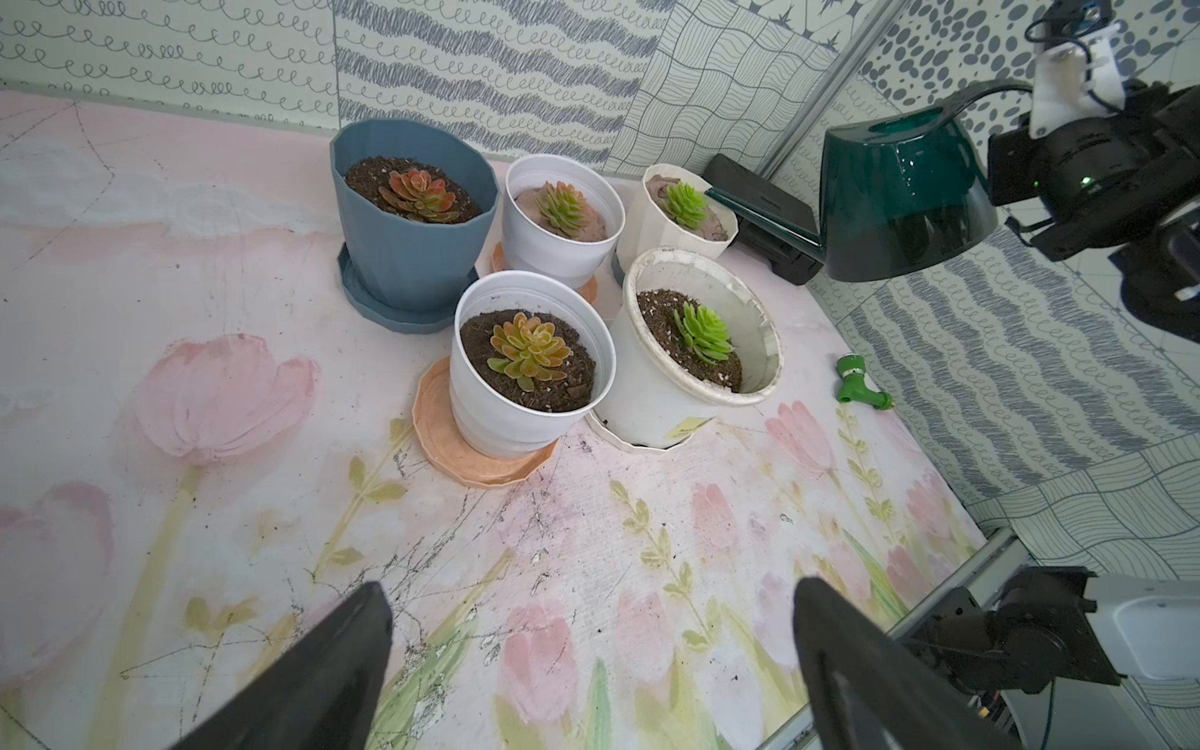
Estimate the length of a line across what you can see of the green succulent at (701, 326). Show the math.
Physical size ≈ 5.8 cm
Opposite edges: (690, 303), (718, 360)
Apparent size = √((718 - 690)² + (360 - 303)²) = 64 px
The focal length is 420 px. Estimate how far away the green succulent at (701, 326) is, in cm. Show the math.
Depth = focal length · physical size / apparent size = 420 · 5.8 / 64 = 38.1 cm
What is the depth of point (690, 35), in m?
0.63
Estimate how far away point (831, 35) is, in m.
0.72
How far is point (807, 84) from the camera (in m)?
0.79
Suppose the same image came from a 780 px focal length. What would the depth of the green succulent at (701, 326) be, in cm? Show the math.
Depth = focal length · physical size / apparent size = 780 · 5.8 / 64 = 70.7 cm
